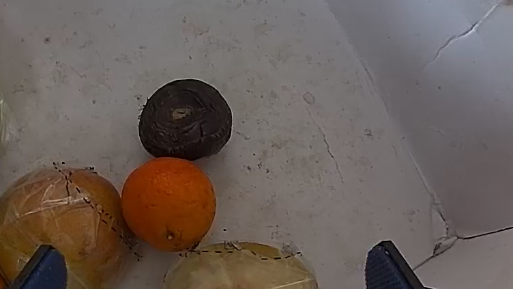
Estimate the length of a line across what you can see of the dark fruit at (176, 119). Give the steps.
Real size ≈ 4.0 cm
Endpoints: (139, 119), (231, 119)
Size in pixels = 231 - 139 = 92 px
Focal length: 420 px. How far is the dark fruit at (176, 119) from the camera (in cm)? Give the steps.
Depth = focal length * real size / size in pixels = 420 * 4.0 / 92 = 18.3 cm
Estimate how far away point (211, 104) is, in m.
0.186
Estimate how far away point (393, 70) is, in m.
0.209
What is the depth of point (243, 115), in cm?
20.9
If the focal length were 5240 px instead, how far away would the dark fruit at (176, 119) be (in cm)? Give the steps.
Depth = focal length * real size / size in pixels = 5240 * 4.0 / 92 = 227.8 cm
